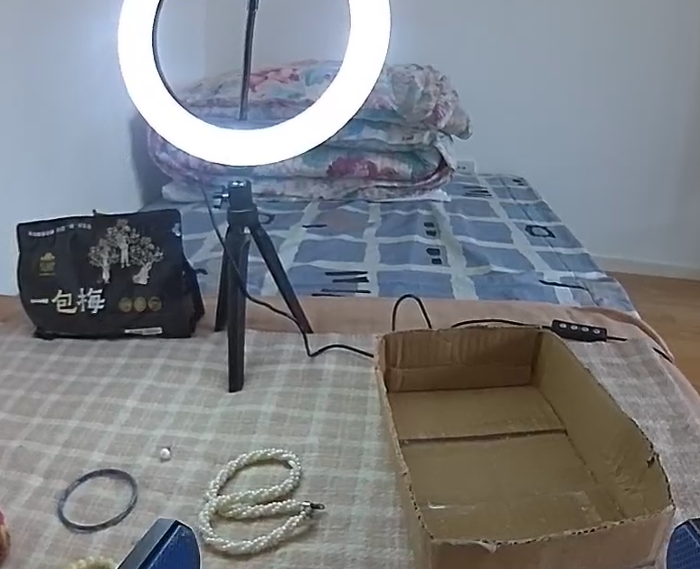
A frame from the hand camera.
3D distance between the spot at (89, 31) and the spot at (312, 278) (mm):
722
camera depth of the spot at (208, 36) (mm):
1604
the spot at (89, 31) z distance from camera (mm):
970
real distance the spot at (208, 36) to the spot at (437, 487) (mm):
1622
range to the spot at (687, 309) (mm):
1480
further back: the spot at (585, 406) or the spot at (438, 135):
spot at (438, 135)
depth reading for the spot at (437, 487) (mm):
387
